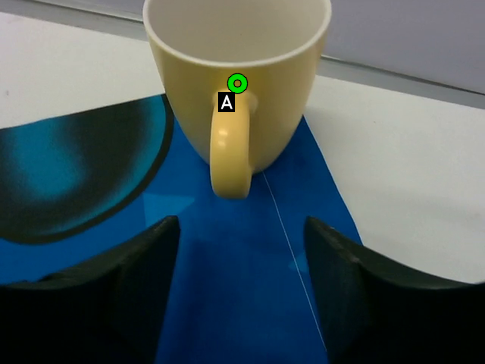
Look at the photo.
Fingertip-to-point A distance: 7 centimetres.
